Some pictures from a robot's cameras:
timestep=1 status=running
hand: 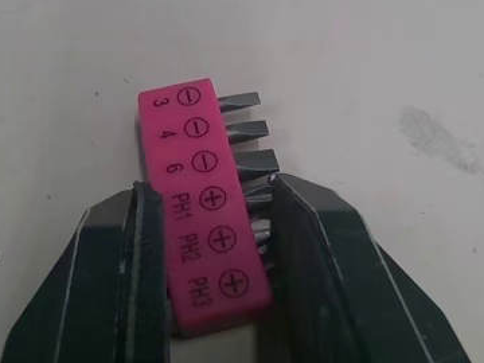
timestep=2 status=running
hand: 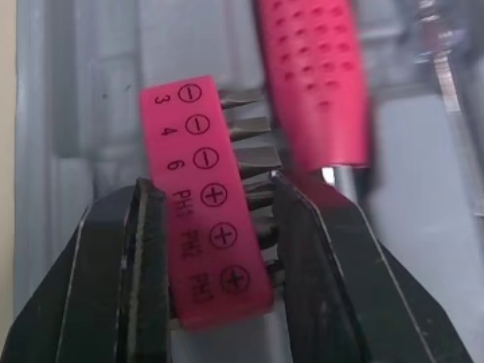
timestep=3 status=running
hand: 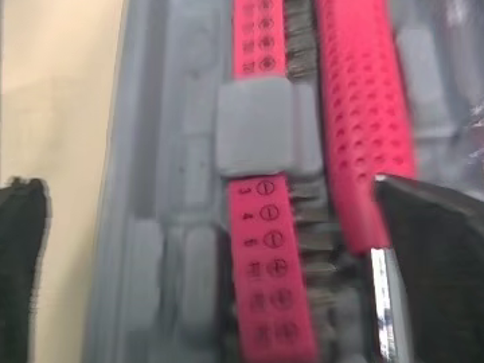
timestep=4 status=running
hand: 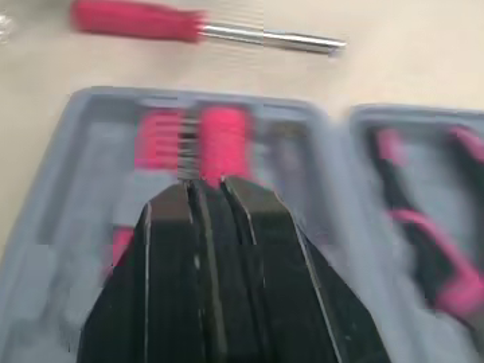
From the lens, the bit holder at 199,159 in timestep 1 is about 9.9 cm away.
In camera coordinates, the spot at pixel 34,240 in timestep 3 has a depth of 9.3 cm.
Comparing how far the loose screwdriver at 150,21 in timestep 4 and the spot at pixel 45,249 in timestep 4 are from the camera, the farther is the loose screwdriver at 150,21 in timestep 4.
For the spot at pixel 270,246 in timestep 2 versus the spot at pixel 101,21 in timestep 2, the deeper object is the spot at pixel 101,21 in timestep 2.
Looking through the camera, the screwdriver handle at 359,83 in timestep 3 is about 15.2 cm away.
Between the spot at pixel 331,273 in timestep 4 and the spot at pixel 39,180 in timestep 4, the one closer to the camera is the spot at pixel 331,273 in timestep 4.
